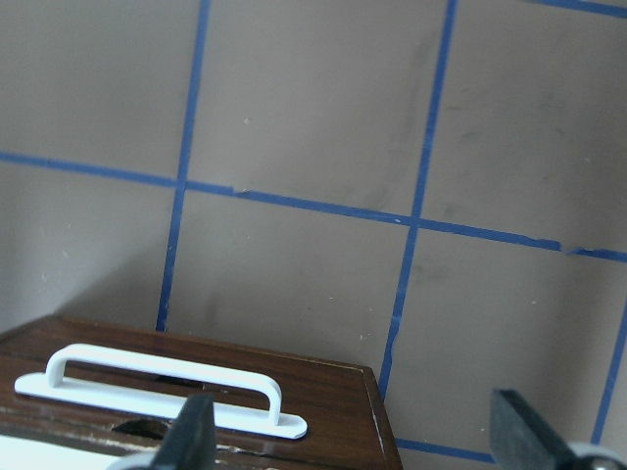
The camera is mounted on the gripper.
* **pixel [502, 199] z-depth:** 46.4 cm
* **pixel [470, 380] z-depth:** 48.4 cm
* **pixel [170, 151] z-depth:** 46.2 cm
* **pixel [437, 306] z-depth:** 47.6 cm
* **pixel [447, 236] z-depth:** 46.8 cm
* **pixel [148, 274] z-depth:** 47.6 cm
